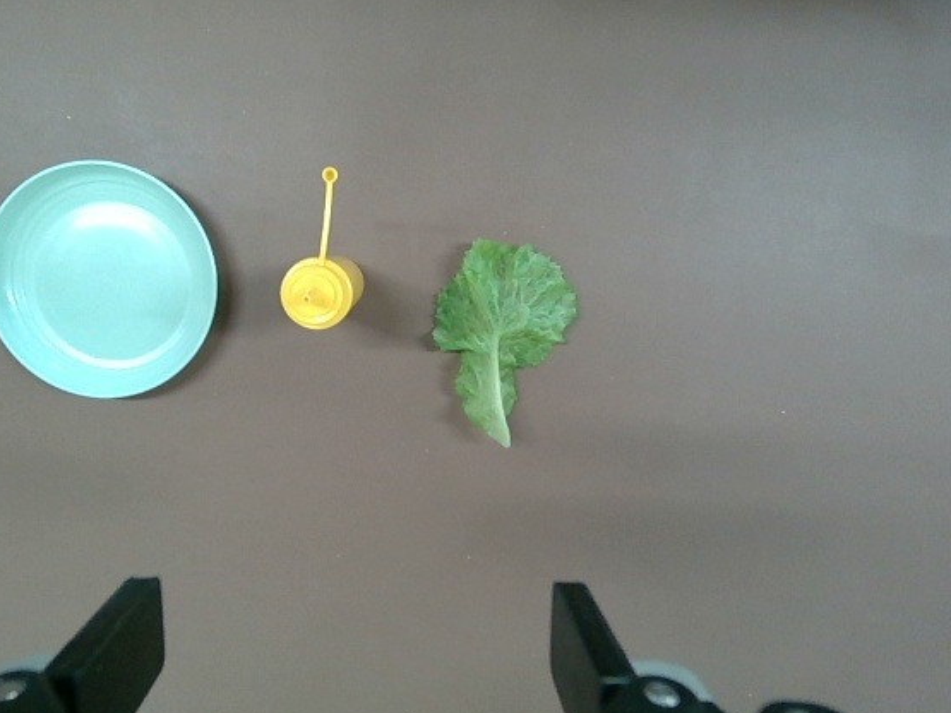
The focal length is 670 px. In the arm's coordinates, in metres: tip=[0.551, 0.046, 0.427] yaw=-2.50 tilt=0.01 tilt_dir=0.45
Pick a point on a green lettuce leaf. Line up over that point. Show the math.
Green lettuce leaf: at (508, 309)
Spot straight below the gripper: (392, 367)
Offset right in the image ≈ 0.098 m
Offset up in the image ≈ 0.051 m
Image right, in the arm's axes = (cos(yaw), sin(yaw)) = (cos(-2.50), sin(-2.50)) = (-0.801, -0.598)
Image up, in the arm's axes = (-sin(yaw), cos(yaw)) = (0.598, -0.801)
Move = offset right * image right + offset up * image up = 0.098 * (-0.801, -0.598) + 0.051 * (0.598, -0.801) = (-0.048, -0.099) m
Target = tip + move = (0.551, 0.046) + (-0.048, -0.099) = (0.503, -0.053) m
Distance to move = sqrt((-0.048)^2 + (-0.099)^2) = 0.110 m
Lined up before the move (within 0.02 m)? 0.110 >= 0.02, so no
